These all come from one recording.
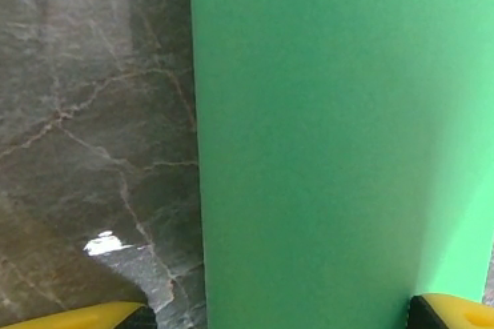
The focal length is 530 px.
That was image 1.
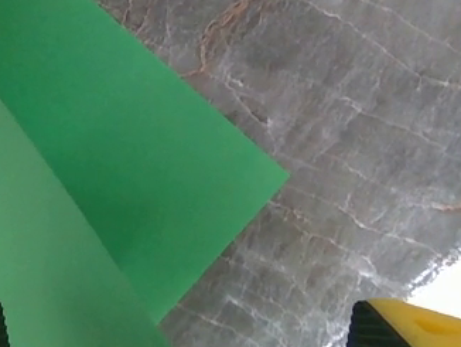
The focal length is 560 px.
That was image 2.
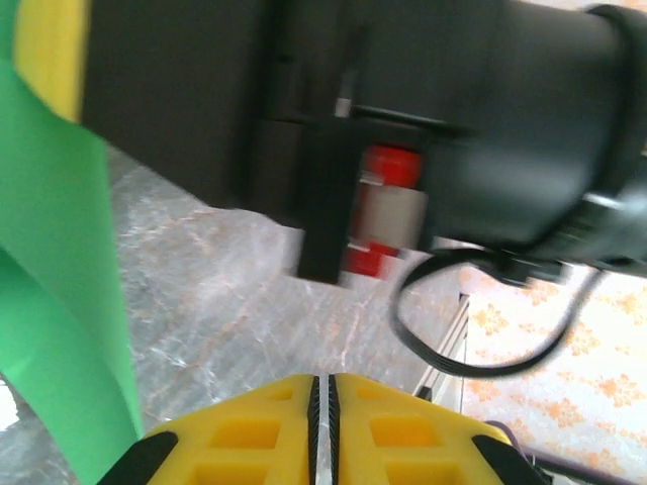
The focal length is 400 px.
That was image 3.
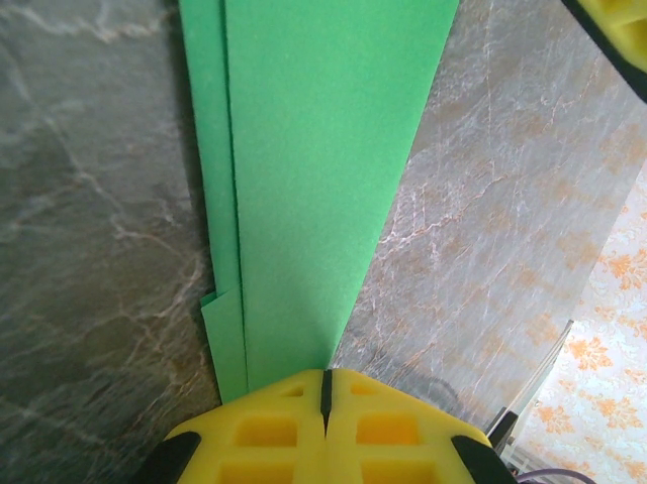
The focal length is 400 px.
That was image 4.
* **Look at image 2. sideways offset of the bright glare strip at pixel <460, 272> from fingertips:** right by 0.074 m
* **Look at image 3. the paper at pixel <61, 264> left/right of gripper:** left
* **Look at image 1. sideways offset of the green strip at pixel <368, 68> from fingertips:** right by 0.013 m
